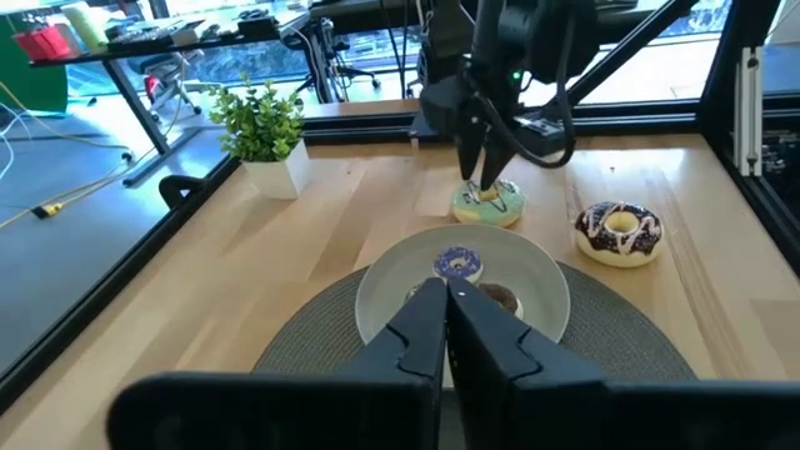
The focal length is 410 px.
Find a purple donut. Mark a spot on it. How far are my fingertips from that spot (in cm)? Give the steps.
Where the fingertips would meet: at (441, 300), depth ≈ 11.0 cm
Purple donut: at (459, 264), depth ≈ 41.7 cm
Forward = object depth - fingertip depth = 41.7 - 11.0 = 30.7 cm
Right of the fingertips ≈ 4.7 cm
Down from the fingertips ≈ 1.6 cm
Total distance = sqrt(forward^2 + right^2 + down^2) = sqrt(30.7^2 + 4.7^2 + 1.6^2) = 31.1 cm
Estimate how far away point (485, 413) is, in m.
0.07
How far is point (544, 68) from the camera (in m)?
0.34
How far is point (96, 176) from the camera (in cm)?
311.4
